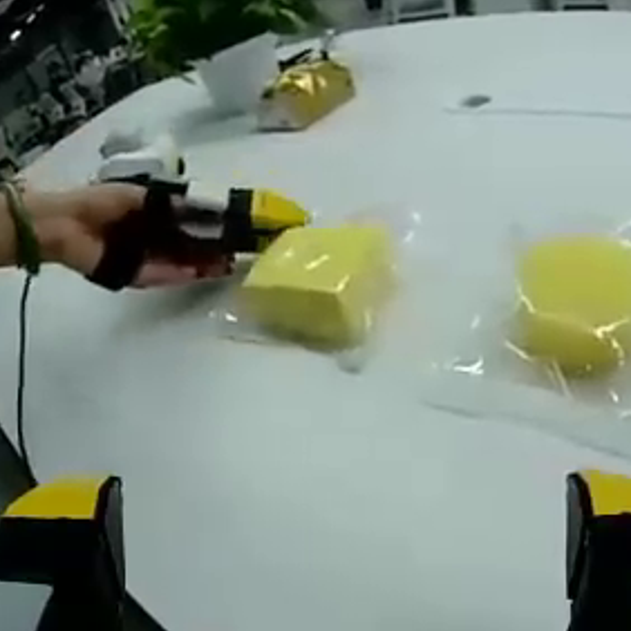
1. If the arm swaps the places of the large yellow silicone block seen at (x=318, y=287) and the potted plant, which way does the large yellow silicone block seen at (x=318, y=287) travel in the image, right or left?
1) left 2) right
1
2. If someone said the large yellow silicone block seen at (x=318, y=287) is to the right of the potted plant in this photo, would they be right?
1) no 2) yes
2
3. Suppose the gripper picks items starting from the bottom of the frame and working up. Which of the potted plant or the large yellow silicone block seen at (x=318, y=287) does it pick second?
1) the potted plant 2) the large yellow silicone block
1
